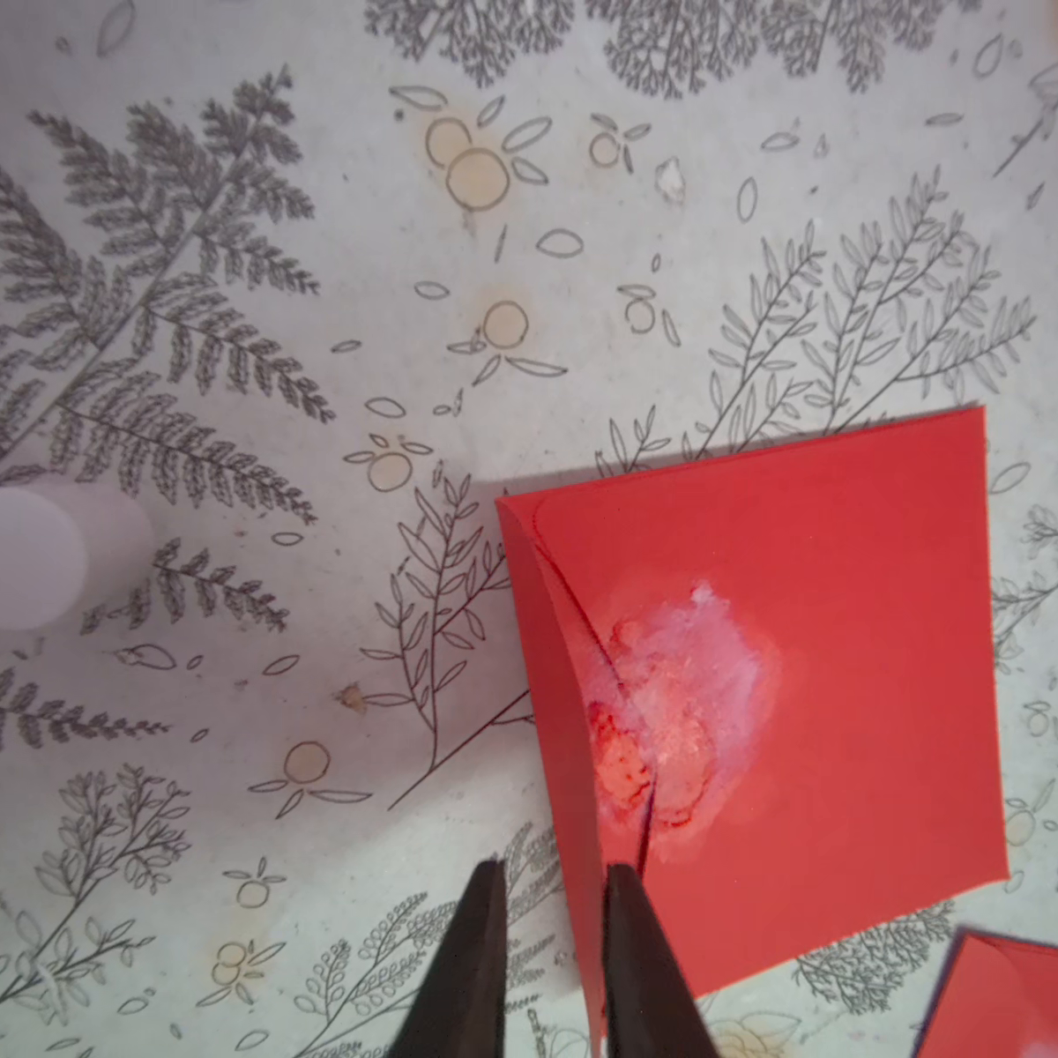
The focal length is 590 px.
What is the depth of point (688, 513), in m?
0.115
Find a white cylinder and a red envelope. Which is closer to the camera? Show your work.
White cylinder: pixel (42, 548), depth ~ 8.4 cm
Red envelope: pixel (754, 604), depth ~ 12.0 cm
Compare the depths: 8.4 < 12.0
Closer: white cylinder
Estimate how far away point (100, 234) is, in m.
0.095
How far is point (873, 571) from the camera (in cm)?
12.4
